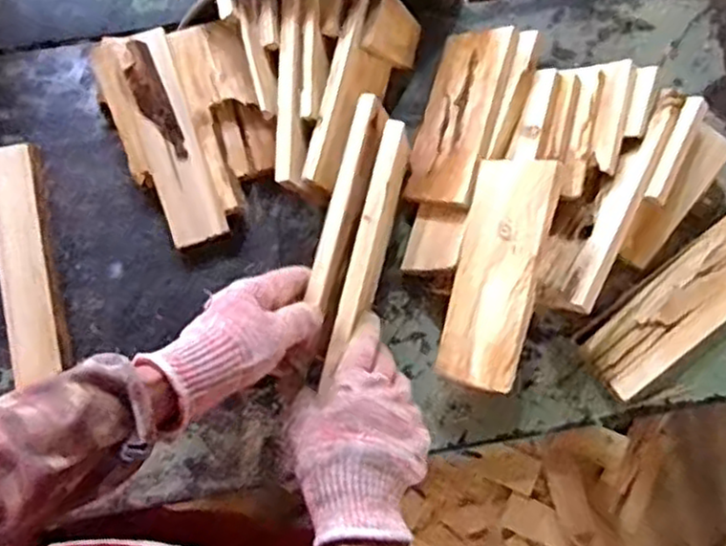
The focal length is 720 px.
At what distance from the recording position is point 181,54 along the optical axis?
634mm

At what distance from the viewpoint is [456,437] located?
2.024ft

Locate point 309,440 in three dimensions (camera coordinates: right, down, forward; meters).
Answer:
(-0.039, 0.120, 0.519)

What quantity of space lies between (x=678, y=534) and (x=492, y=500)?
0.34 meters

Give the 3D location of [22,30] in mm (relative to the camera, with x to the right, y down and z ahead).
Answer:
(-321, -229, 658)

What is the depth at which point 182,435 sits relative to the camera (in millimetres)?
592

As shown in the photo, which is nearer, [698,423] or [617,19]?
[617,19]

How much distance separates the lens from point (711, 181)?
0.66 meters

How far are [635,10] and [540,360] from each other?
359 millimetres

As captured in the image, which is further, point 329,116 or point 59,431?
point 329,116

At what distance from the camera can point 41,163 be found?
62.6cm

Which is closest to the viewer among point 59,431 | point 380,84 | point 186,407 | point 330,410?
point 59,431

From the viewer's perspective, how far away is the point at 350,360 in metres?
0.55

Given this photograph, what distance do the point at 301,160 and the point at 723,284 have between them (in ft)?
1.25

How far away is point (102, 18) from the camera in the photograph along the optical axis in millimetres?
670

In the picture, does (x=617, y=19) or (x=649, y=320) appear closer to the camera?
(x=649, y=320)

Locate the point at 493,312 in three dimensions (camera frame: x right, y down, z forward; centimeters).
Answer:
(10.1, 3.0, 57.2)

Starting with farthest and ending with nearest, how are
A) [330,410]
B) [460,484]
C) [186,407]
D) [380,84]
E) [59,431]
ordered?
[460,484] → [380,84] → [330,410] → [186,407] → [59,431]

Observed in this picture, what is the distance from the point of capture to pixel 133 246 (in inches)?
24.62

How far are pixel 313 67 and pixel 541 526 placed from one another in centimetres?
103.7

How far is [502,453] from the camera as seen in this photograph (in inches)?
52.62

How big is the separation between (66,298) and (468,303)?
340mm

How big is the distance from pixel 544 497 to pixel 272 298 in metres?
0.99
